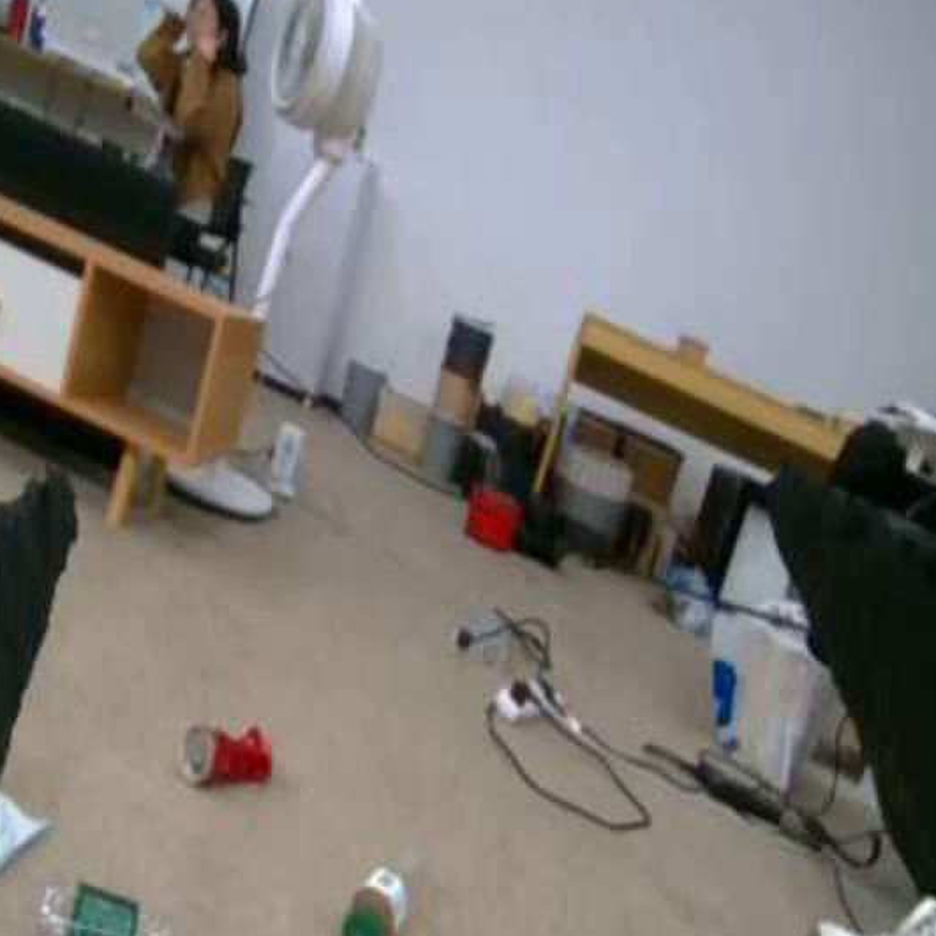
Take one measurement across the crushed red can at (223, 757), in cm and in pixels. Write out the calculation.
Physical span: about 11.0 cm
Opposite edges: (187, 757), (272, 757)
Span in the image = 272 - 187 = 85 px
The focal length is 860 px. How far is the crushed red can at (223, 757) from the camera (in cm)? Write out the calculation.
Depth = focal length * physical span / span in the image = 860 * 11.0 / 85 = 111.3 cm
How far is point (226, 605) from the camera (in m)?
1.631
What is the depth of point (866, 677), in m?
0.105
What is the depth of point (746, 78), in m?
4.343
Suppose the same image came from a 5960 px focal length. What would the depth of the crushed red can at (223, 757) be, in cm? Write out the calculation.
Depth = focal length * physical span / span in the image = 5960 * 11.0 / 85 = 771.3 cm
